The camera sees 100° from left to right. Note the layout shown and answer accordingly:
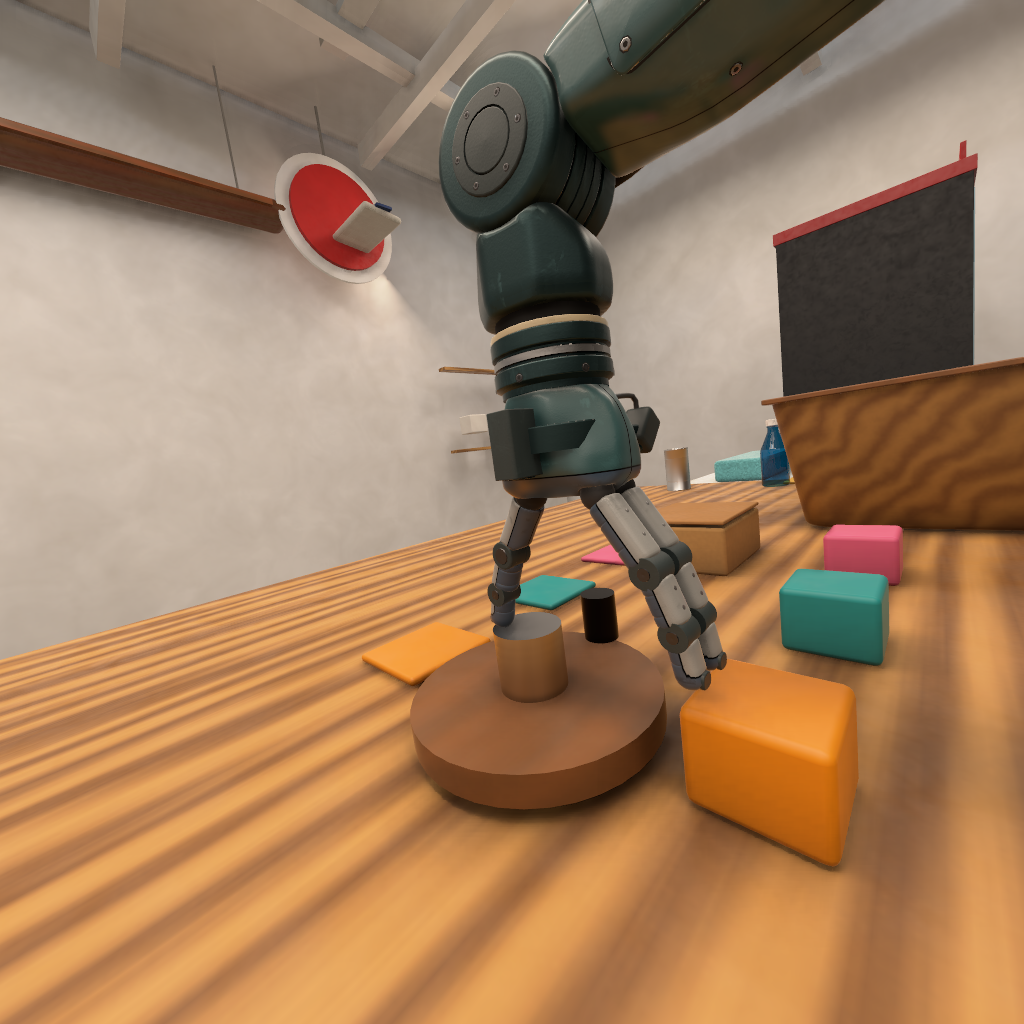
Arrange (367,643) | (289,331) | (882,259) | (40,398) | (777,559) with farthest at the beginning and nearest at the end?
(289,331) > (40,398) > (882,259) > (777,559) > (367,643)

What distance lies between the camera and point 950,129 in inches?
117.60

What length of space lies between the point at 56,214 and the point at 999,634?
13.767 feet

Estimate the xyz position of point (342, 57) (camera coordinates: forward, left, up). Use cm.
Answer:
(282.4, 111.5, 298.9)

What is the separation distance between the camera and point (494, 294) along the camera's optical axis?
0.193 meters

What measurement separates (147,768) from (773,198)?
16.948ft

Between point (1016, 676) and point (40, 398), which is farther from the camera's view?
point (40, 398)

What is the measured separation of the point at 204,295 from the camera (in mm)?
3044

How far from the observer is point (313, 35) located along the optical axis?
283.1 cm

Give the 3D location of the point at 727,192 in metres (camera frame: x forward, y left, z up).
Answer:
(3.965, -1.990, 2.951)

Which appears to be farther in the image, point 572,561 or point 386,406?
point 386,406

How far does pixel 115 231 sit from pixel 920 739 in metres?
4.148

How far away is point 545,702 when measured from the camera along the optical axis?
0.257 meters

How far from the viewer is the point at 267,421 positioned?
3.327m

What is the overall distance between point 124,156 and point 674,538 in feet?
12.549

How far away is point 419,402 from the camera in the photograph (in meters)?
4.301

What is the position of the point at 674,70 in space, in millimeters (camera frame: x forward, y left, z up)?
(149, -56, 153)

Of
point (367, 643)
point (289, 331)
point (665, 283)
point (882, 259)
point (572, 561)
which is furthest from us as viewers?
point (665, 283)

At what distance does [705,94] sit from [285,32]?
13.959 ft

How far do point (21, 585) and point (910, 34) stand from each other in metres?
6.784

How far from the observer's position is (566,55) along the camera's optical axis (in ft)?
0.518

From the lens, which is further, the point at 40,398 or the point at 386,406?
the point at 386,406

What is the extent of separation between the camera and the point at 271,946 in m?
0.166
